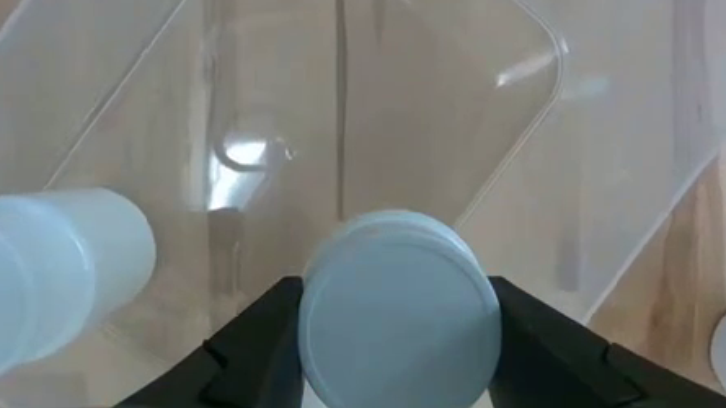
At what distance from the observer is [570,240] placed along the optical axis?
19.1 cm

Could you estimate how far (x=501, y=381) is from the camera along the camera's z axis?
0.092 m

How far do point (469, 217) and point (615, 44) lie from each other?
80 mm

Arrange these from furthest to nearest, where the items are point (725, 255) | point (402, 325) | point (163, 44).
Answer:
1. point (725, 255)
2. point (163, 44)
3. point (402, 325)

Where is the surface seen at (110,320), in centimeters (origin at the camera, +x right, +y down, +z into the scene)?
(-8.6, 4.0, 17.7)

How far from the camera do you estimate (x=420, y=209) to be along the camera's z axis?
185 millimetres

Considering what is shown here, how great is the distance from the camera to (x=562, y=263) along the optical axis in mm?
191

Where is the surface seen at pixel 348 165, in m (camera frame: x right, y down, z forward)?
(-0.005, -0.013, 0.182)

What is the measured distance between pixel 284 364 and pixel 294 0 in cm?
13.5

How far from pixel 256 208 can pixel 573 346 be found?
0.125 meters

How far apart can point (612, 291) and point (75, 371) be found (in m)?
0.192

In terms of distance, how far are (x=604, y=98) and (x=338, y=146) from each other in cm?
9.6

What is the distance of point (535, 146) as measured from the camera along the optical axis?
0.616 ft

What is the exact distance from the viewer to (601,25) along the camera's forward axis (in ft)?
0.617

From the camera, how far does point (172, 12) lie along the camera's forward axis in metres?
0.174

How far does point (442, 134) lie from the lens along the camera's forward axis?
0.605 feet

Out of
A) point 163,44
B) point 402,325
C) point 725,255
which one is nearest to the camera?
point 402,325

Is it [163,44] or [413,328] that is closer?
[413,328]

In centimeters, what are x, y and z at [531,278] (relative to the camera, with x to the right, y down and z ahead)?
(6.0, 2.7, 19.0)

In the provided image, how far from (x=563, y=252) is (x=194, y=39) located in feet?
0.482

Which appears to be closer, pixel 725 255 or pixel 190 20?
pixel 190 20

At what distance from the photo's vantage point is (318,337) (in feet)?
0.293
